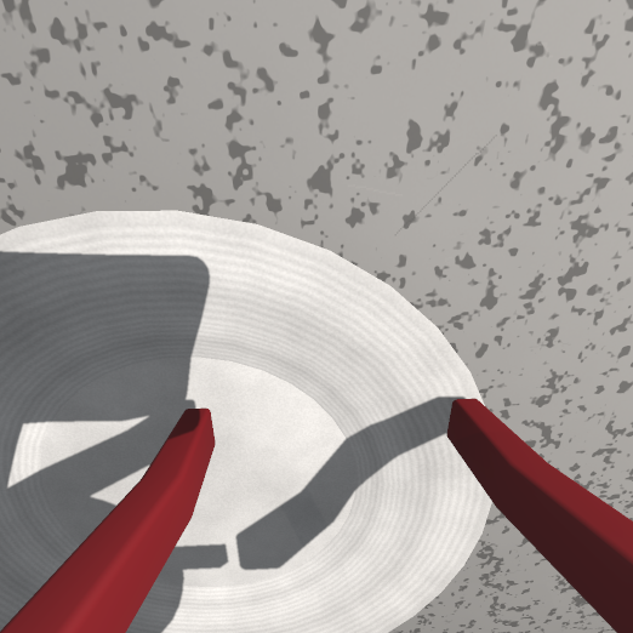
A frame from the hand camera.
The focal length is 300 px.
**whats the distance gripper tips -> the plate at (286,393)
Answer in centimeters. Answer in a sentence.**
Right now, the plate at (286,393) is 2.0 centimeters from the gripper tips.

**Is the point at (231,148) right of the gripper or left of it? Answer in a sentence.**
To grasp the point at (231,148), the jaws have to slide left.

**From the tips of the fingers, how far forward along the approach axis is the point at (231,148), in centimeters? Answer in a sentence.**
Projected onto the approach axis, the distance from the fingertips to the point at (231,148) comes to 1.8 centimeters.

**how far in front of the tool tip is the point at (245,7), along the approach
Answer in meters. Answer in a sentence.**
The axial distance from the jaws to the point at (245,7) is 0.018 meters.

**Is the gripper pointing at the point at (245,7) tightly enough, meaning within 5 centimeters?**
no

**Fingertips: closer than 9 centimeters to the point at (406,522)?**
yes

